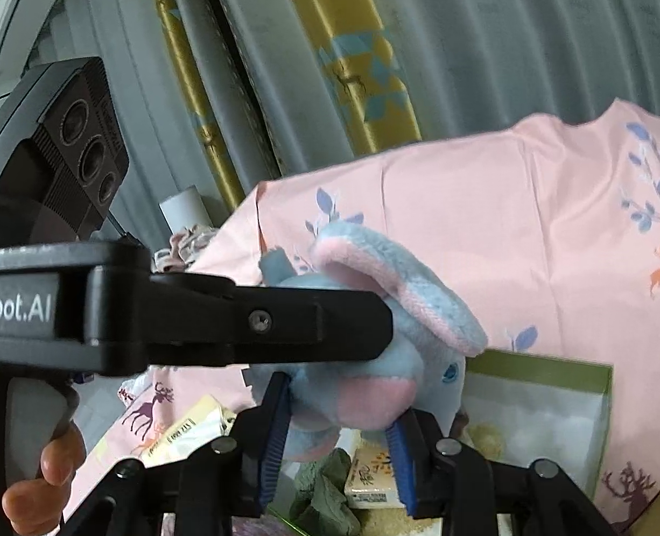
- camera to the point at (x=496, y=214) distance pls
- Roughly 434mm.
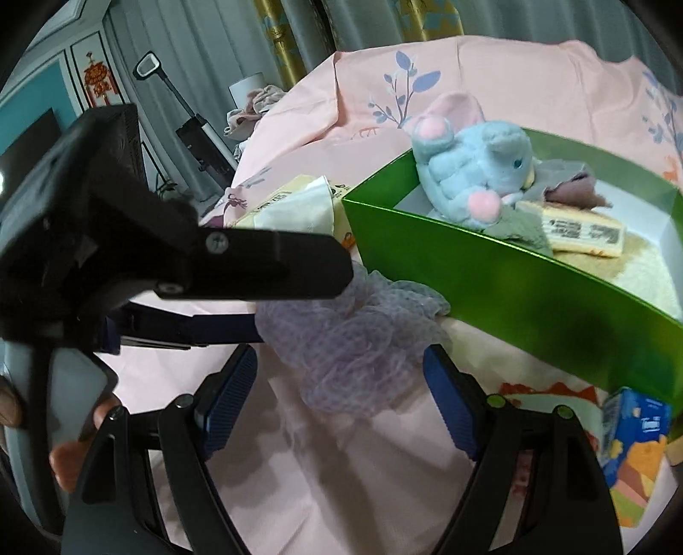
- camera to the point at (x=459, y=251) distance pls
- Roughly 113mm.
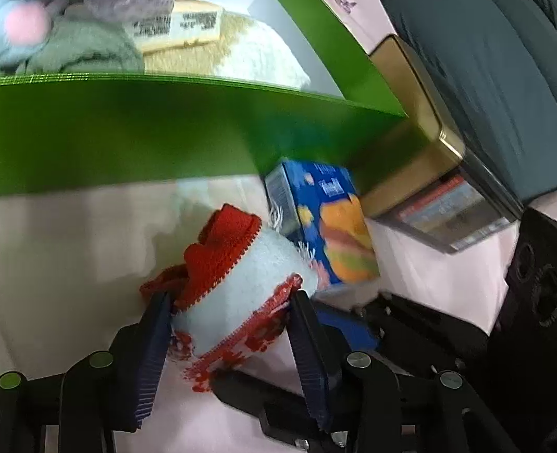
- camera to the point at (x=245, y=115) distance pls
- Roughly 116mm.
